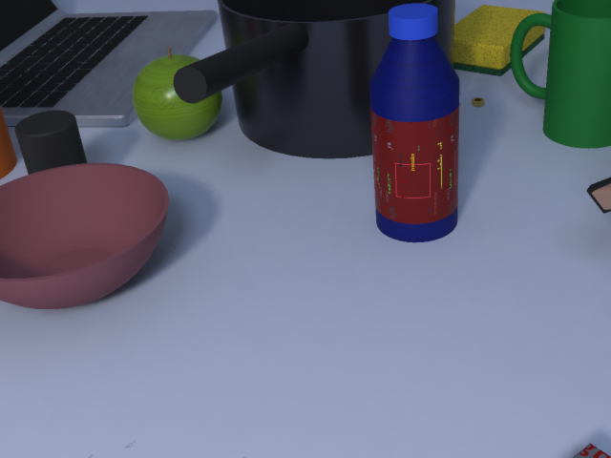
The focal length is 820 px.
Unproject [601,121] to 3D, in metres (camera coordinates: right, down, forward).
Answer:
(0.229, -0.083, 0.634)

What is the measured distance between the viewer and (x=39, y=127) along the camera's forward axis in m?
0.608

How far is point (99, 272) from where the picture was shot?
1.588 ft

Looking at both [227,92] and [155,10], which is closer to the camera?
[227,92]

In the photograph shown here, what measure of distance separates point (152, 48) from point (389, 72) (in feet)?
1.520

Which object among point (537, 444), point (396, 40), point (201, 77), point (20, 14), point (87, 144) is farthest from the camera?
point (20, 14)

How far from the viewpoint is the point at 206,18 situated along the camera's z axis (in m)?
0.972

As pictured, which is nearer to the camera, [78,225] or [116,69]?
[78,225]

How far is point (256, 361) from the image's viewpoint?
0.470 metres

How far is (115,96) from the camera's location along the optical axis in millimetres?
792

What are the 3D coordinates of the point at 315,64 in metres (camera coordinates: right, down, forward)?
(0.008, -0.126, 0.626)

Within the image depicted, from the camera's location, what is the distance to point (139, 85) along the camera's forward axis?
0.690 m

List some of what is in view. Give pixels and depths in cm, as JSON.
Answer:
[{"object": "sponge", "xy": [491, 39], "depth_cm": 78.5}, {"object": "bottle", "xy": [415, 130], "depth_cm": 51.2}, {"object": "bowl", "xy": [76, 232], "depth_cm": 58.9}, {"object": "mug", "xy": [572, 72], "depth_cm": 62.1}]

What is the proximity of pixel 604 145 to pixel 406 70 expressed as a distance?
9.02 inches

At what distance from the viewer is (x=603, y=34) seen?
0.597m

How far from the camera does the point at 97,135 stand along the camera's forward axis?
29.45 inches

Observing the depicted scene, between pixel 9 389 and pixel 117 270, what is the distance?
0.091 m

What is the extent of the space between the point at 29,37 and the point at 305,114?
0.466 m
